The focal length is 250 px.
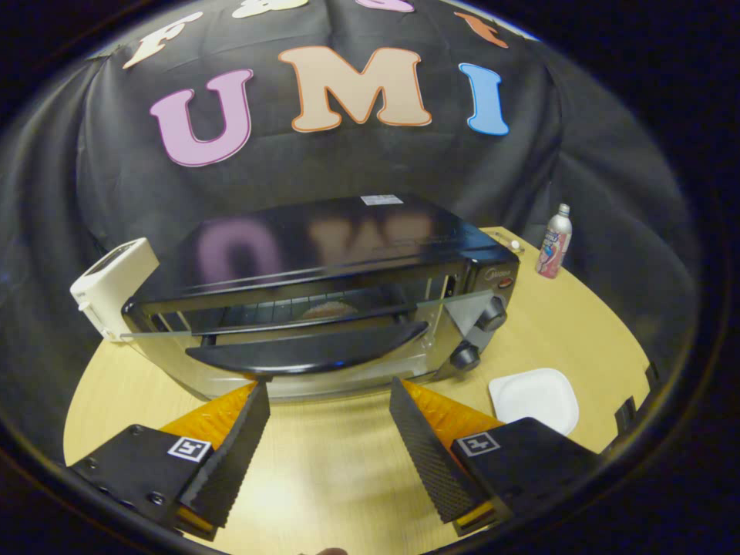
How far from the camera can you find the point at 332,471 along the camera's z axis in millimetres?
175

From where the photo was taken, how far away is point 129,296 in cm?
29.1

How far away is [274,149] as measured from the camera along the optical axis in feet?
1.568

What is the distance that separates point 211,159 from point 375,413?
2.156ft

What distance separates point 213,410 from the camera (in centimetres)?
8.7

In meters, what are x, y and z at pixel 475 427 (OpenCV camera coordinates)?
(0.048, 0.071, 0.082)

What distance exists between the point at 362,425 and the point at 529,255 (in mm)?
612

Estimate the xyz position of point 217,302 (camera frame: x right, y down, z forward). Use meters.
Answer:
(-0.104, 0.019, 0.150)

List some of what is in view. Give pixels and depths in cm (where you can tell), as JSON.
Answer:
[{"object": "white boxy appliance", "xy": [113, 287]}, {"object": "toaster oven", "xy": [327, 285], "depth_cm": 16.3}, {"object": "small bottle", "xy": [554, 242]}, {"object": "light wooden tabletop", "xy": [327, 470], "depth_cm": 17.6}, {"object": "white square plate", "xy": [534, 397]}, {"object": "long dark handle", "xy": [306, 351]}]

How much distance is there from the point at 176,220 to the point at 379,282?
637 millimetres

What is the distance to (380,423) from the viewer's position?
0.753 feet

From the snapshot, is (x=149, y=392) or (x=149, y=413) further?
(x=149, y=392)

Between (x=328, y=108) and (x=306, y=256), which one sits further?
(x=328, y=108)

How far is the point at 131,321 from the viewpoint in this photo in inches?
5.26

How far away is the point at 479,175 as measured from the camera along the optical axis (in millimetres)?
627

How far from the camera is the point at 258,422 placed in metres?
0.103

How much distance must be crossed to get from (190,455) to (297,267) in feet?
0.479

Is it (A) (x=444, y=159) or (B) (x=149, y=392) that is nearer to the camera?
(B) (x=149, y=392)
